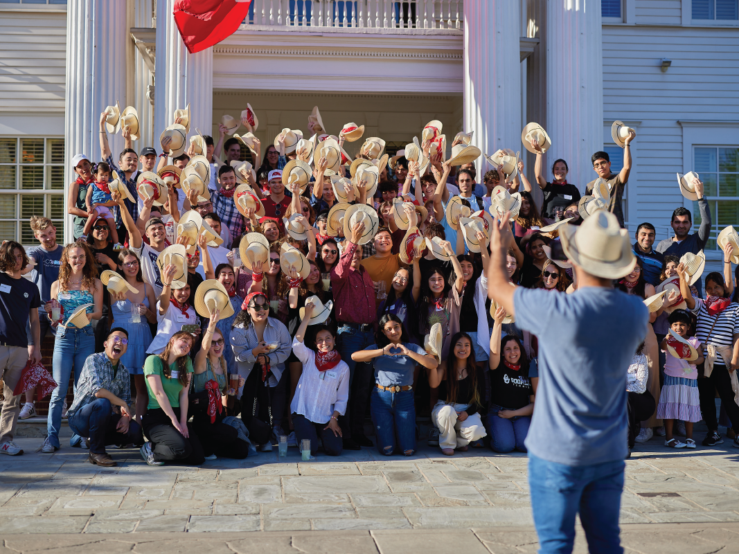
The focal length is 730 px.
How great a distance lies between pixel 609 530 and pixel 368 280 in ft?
13.5

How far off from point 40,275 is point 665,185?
980cm

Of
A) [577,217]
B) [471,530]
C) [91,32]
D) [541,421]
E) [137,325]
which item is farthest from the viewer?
[91,32]

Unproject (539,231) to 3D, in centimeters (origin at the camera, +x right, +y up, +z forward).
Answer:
(172, 46, 733)

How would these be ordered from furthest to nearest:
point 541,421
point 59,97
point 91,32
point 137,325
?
point 59,97 → point 91,32 → point 137,325 → point 541,421

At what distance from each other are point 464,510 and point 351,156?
10.0 metres

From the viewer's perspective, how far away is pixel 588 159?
990 centimetres

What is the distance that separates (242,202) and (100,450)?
2.60m

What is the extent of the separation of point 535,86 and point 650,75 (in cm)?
238

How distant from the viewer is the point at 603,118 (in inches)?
466

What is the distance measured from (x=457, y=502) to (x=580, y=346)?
2432 millimetres

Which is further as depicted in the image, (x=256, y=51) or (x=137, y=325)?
(x=256, y=51)

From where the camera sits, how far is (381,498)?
4907 millimetres

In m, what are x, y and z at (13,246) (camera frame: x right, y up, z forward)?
(-2.97, 0.25, 6.03)

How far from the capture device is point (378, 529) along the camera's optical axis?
4290 mm

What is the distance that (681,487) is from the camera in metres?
5.32

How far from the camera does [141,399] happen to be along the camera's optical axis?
6223 millimetres

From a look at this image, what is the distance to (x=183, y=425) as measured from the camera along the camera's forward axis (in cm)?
585

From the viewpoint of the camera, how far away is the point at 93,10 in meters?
9.57

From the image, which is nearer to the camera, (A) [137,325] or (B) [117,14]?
(A) [137,325]

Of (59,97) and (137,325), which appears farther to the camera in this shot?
(59,97)

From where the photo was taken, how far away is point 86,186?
767 cm

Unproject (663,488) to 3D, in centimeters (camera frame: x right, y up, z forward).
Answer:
(214, -154, 530)
